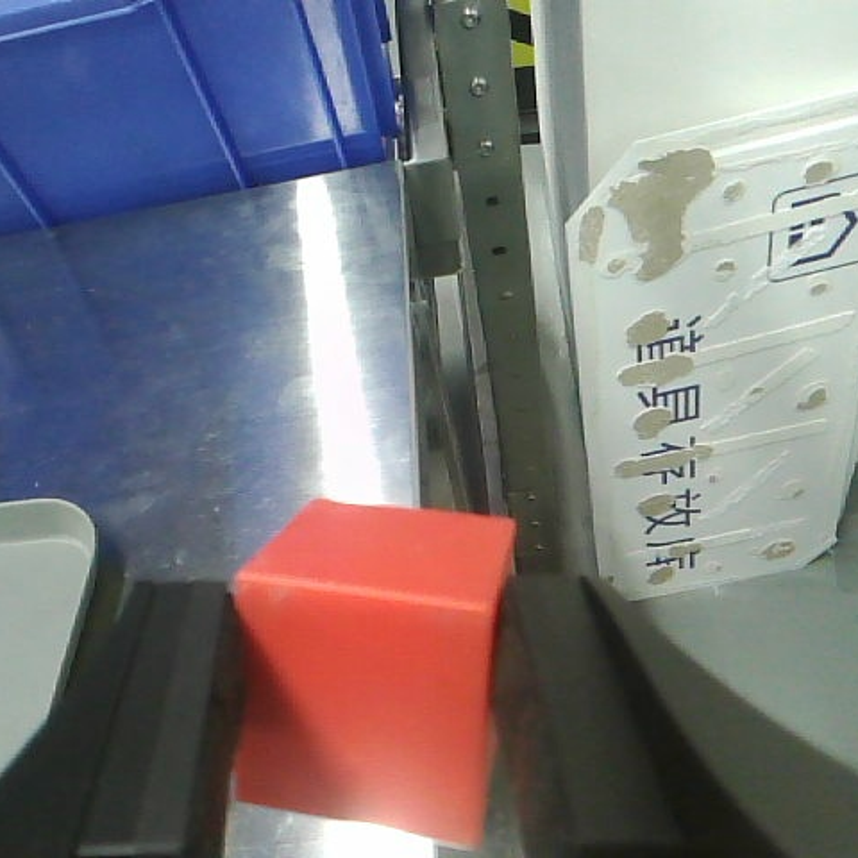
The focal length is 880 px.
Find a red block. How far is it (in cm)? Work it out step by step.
Location: (370, 715)
Edges: (348, 819), (379, 506)
Size in pixels = sqrt((379 - 348)^2 + (819 - 506)^2) = 315 px
Actual size: about 4.1 cm
Depth = focal length * actual size / size in pixels = 880 * 4.1 / 315 = 11.5 cm
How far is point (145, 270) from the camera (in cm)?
48.4
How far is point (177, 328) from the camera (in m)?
0.444
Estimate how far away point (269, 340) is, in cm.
42.2
